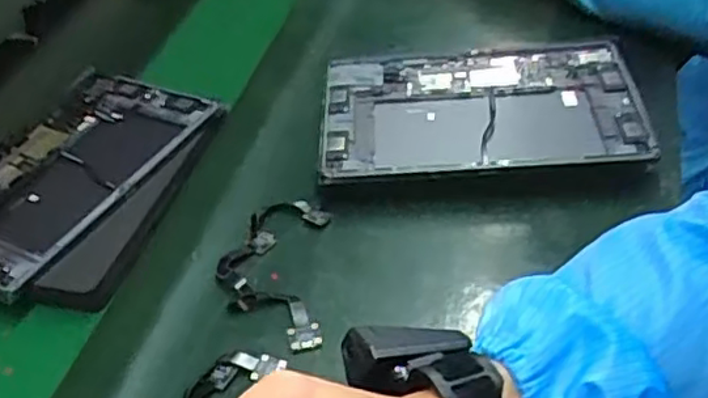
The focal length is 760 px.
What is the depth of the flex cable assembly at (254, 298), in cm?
55.7
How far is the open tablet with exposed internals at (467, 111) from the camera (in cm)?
62.3
